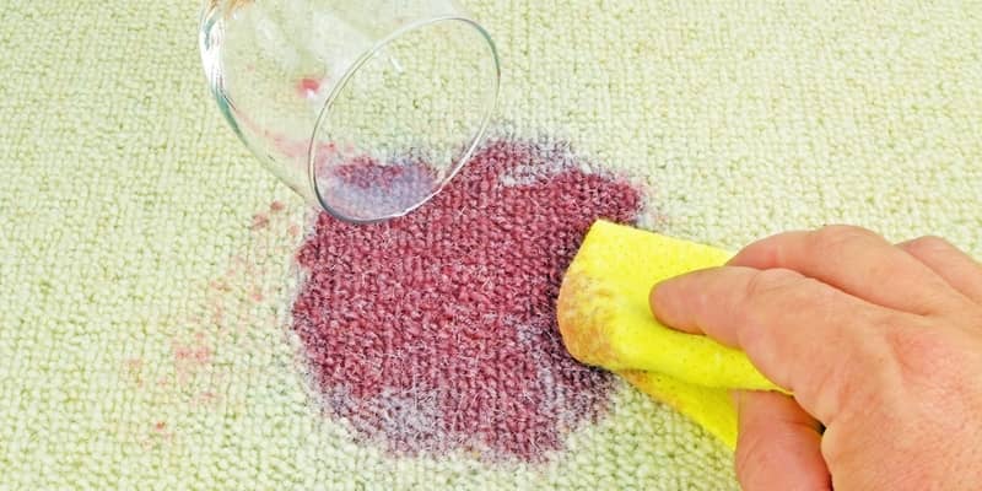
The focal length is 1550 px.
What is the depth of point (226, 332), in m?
0.472
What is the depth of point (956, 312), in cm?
37.7
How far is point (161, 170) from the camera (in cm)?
50.1
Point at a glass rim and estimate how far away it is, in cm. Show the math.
Location: (356, 69)
Edge pixels: (319, 204), (486, 30)
Apparent size = √((486 − 319)² + (204 − 30)²) = 241 px
Actual size ≈ 6.6 cm
Depth = focal length × actual size / apparent size = 1550 × 6.6 / 241 = 42.4 cm
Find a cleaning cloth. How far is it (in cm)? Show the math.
Location: (640, 335)
Edge pixels: (583, 242), (735, 443)
Apparent size = √((735 − 583)² + (443 − 242)²) = 252 px
Actual size ≈ 7.4 cm
Depth = focal length × actual size / apparent size = 1550 × 7.4 / 252 = 45.5 cm
